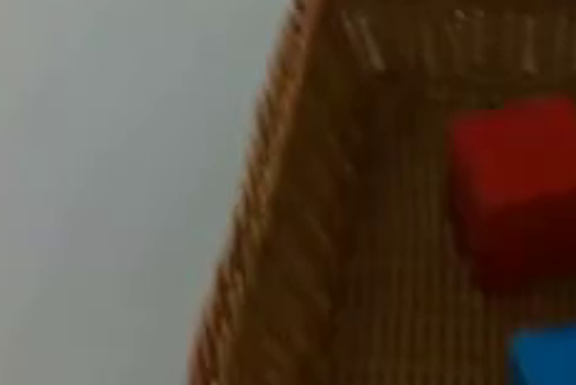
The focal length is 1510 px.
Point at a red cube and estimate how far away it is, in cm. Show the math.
Position in the image: (530, 170)
Endpoints: (516, 105), (545, 276)
Size in the image = sqrt((545 - 516)^2 + (276 - 105)^2) = 173 px
True size: about 6.6 cm
Depth = focal length * true size / size in the image = 1510 * 6.6 / 173 = 57.6 cm
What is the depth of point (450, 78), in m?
0.648
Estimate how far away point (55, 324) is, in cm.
56.6
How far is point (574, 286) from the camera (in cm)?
58.0
